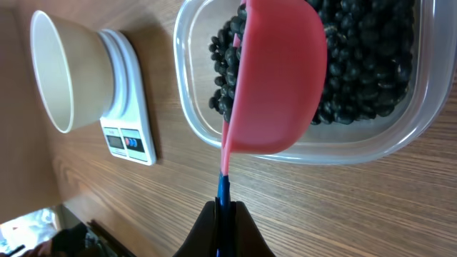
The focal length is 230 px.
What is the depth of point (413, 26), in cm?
11.6
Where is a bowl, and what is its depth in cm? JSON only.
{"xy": [365, 148], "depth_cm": 10.9}
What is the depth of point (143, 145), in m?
0.362
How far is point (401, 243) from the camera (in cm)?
17.3
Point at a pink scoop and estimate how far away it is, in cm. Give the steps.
Pixel: (283, 64)
Endpoints: (237, 83), (320, 96)
Apparent size = √((320 − 237)² + (96 − 83)²) = 84 px
Physical size ≈ 2.9 cm
Distance from the camera = focal length × physical size / apparent size = 230 × 2.9 / 84 = 7.9 cm
